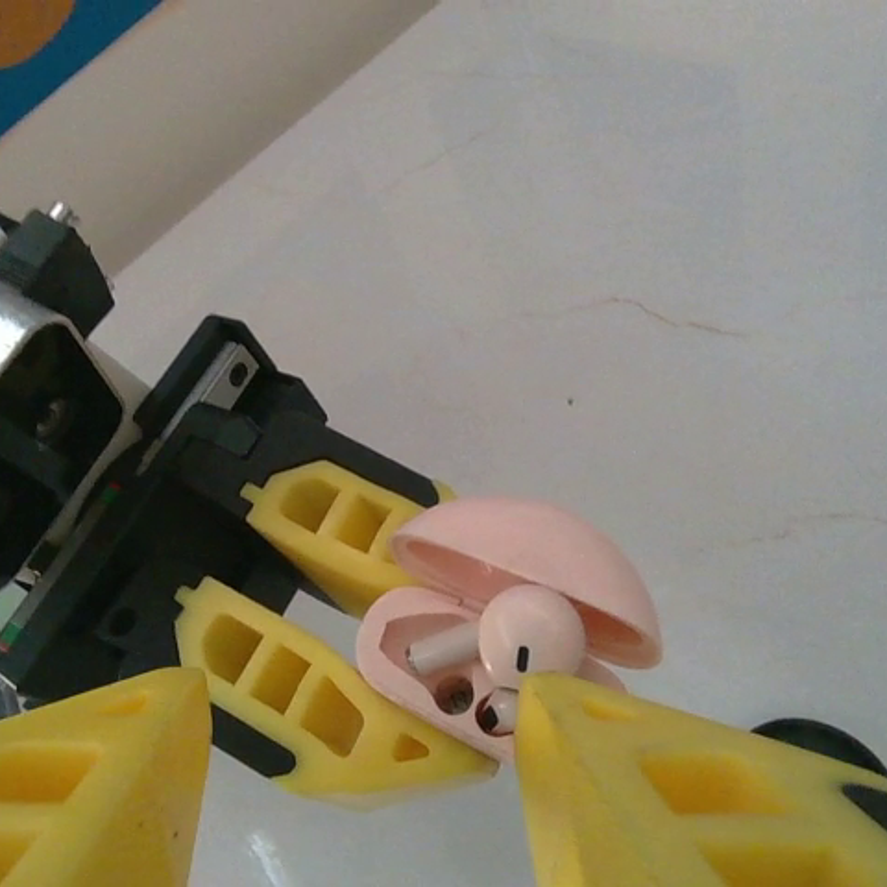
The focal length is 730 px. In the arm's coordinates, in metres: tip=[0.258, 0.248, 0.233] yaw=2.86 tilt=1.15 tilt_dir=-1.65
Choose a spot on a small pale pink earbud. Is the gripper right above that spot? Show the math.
Small pale pink earbud: pixel (527, 629)
Going straight down, the gripper lands at: (457, 770)
Offset right in the picture ≈ 0.019 m
Offset up in the picture ≈ 0.013 m
Picture right, in the arm's axes = (cos(yaw), sin(yaw)) = (cos(2.86), sin(2.86)) = (-0.961, 0.278)
Picture up, in the arm's axes = (-sin(yaw), cos(yaw)) = (-0.278, -0.961)
Move = offset right * picture right + offset up * picture up = 0.019 * (-0.961, 0.278) + 0.013 * (-0.278, -0.961) = (-0.022, -0.007) m
Goal = tip + move = (0.258, 0.248) + (-0.022, -0.007) = (0.236, 0.241) m
Distance to move = sqrt((-0.022)^2 + (-0.007)^2) = 0.023 m
Lined up (within 0.02 m)? 0.023 >= 0.02, so no
